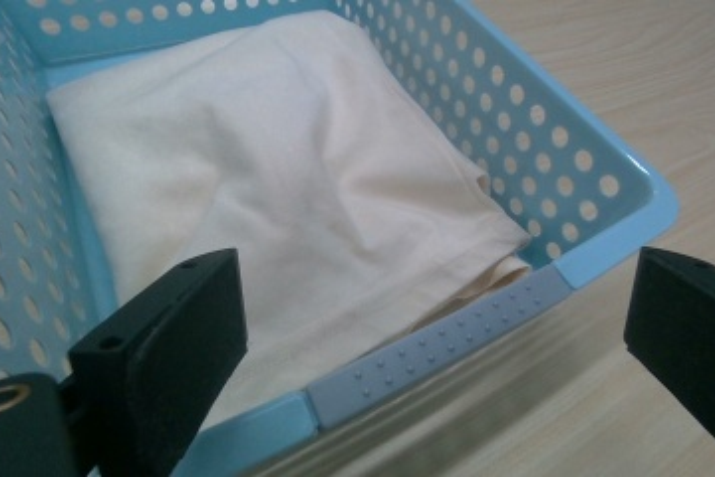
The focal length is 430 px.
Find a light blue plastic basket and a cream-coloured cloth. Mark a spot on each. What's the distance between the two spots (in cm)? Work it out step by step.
Light blue plastic basket: at (576, 187), depth ~ 18.6 cm
Cream-coloured cloth: at (253, 144), depth ~ 18.7 cm
Gap in the image plane ~ 14.1 cm
Depth gap = 18.7 - 18.6 = 0.1 cm
Straight-line distance = sqrt(gap in the image plane**2 + depth gap**2) = sqrt(14.1**2 + 0.1**2) = 14.1 cm
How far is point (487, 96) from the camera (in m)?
0.215
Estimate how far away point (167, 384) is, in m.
0.066
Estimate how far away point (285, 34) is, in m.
0.256
